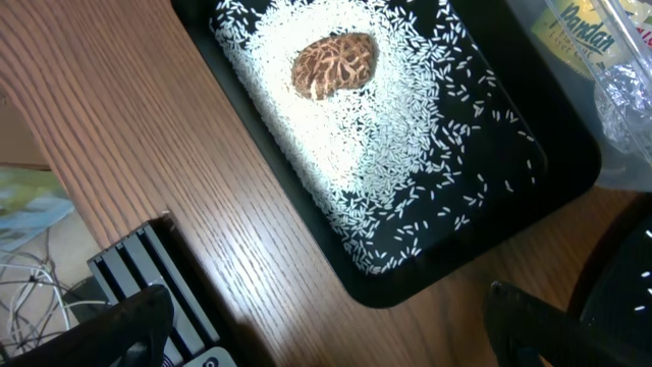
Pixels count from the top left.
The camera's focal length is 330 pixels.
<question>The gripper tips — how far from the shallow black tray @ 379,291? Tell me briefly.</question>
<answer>Approximately 0.164m.</answer>
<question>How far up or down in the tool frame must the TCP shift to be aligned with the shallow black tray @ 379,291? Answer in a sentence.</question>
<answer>Move 0.109m down.</answer>
